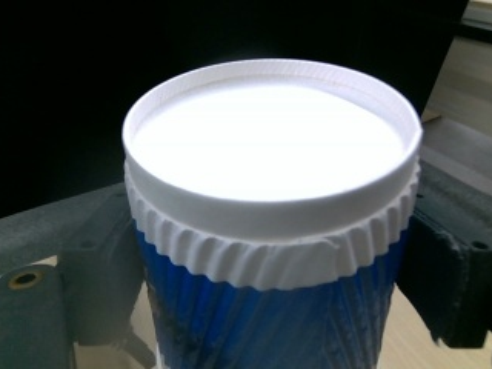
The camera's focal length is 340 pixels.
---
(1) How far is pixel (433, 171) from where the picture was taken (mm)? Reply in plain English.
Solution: 1746 mm.
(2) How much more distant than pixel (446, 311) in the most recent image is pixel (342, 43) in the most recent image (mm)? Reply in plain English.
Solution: That's about 1087 mm.
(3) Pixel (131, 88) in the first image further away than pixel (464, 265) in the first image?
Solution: Yes.
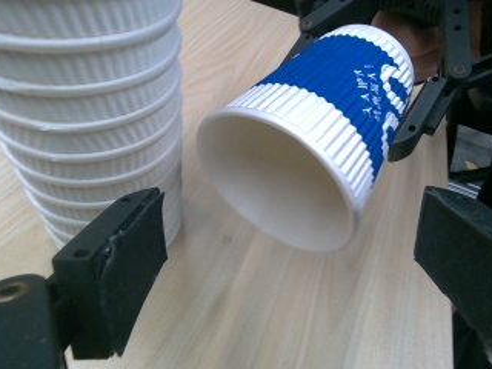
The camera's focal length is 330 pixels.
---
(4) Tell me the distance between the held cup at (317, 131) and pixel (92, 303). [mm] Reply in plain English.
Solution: Best guess: 81 mm.
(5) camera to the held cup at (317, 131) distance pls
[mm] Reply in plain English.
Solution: Depth: 110 mm.
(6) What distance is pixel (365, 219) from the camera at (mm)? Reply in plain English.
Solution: Looks like 252 mm.
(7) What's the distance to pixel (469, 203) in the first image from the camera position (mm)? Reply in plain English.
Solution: About 1559 mm.
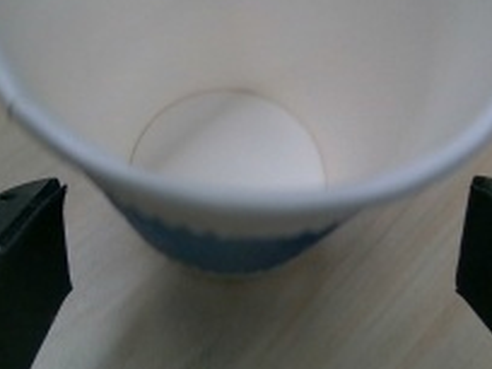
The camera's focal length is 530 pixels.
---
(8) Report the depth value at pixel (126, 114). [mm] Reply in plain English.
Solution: 144 mm from the camera.
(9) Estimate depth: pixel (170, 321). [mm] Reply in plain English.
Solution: Somewhere near 140 mm.
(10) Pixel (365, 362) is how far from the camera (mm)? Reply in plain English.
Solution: The depth is 141 mm.
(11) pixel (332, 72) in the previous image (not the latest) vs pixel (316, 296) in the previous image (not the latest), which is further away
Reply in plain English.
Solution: Probably pixel (316, 296) in the previous image (not the latest).
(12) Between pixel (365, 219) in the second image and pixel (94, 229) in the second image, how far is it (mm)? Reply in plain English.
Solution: Close to 217 mm.
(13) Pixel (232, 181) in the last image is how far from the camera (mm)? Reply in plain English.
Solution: The depth is 154 mm.
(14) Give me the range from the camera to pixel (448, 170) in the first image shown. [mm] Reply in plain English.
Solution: It's about 1730 mm away.
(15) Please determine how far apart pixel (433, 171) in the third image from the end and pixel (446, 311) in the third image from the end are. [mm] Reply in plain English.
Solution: Around 1908 mm, point to point.
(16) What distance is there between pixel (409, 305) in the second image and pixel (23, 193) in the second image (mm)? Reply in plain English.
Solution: 261 mm or so.
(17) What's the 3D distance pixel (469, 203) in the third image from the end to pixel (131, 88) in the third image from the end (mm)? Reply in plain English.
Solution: That's roughly 1532 mm.
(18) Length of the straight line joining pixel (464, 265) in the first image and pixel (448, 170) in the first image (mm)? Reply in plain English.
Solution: Roughly 1932 mm in a straight line.
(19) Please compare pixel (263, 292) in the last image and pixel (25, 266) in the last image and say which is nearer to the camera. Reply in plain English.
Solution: pixel (25, 266) in the last image
